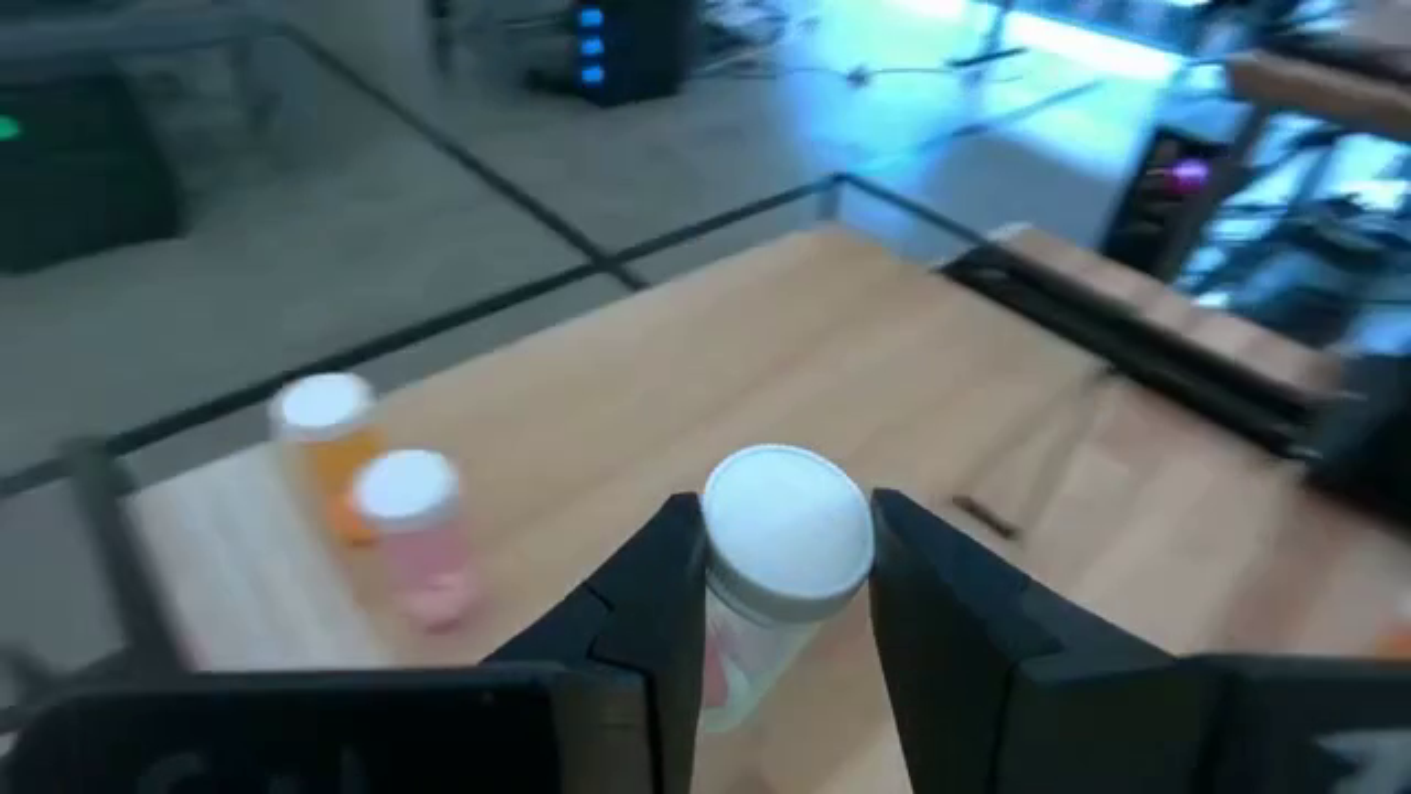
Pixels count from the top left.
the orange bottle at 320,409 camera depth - 225 mm
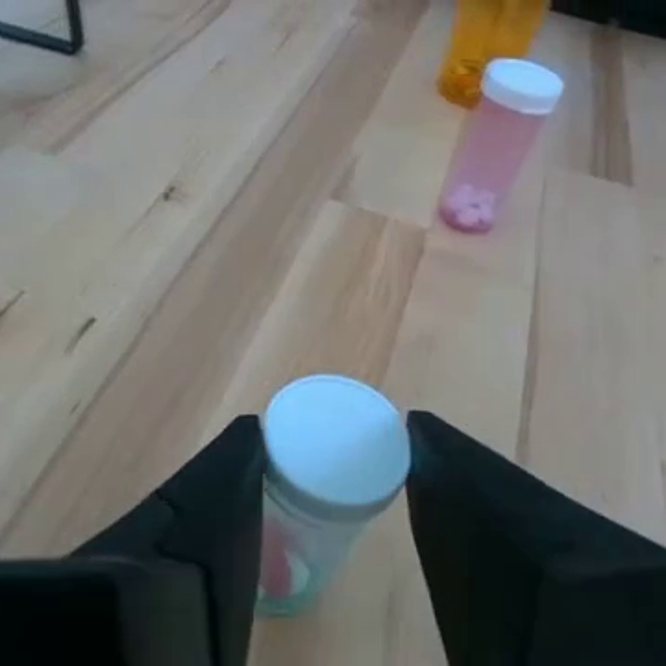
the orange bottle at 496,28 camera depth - 289 mm
